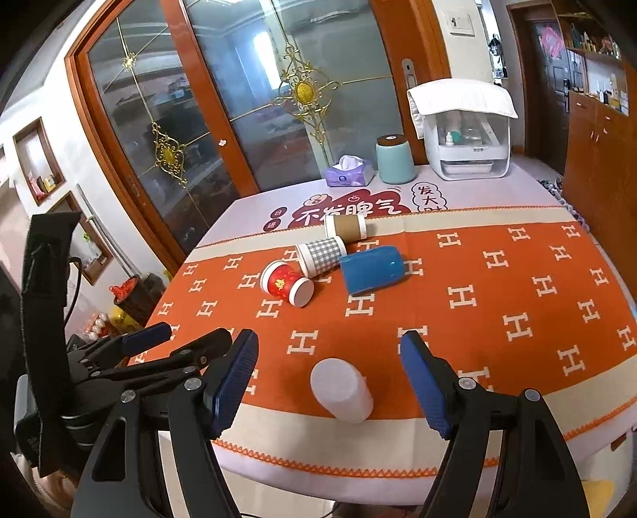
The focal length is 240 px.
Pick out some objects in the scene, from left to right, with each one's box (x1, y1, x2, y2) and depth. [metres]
orange tablecloth: [137, 208, 637, 479]; 0.322 m
red paper cup: [260, 260, 314, 308]; 0.427 m
checkered paper cup: [296, 236, 347, 279]; 0.452 m
white cup: [310, 358, 373, 423]; 0.236 m
purple tissue box: [324, 161, 375, 187]; 0.711 m
brown paper cup: [324, 214, 367, 243]; 0.503 m
white towel: [407, 78, 518, 139]; 0.463 m
white storage box: [408, 79, 517, 180]; 0.523 m

